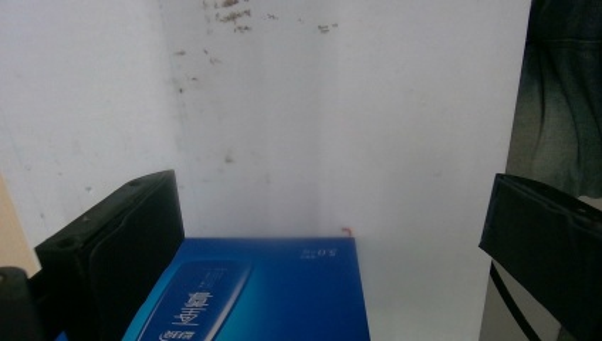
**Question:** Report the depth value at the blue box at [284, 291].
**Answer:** Looks like 9.3in.

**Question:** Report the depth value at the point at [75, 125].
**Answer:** Looks like 11.6in.

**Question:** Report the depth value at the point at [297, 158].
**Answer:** Looks like 11.5in.

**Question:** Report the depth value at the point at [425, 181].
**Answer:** Looks like 11.4in.

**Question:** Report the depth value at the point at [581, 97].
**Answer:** Looks like 14.1in.

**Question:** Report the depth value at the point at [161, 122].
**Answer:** Looks like 11.4in.

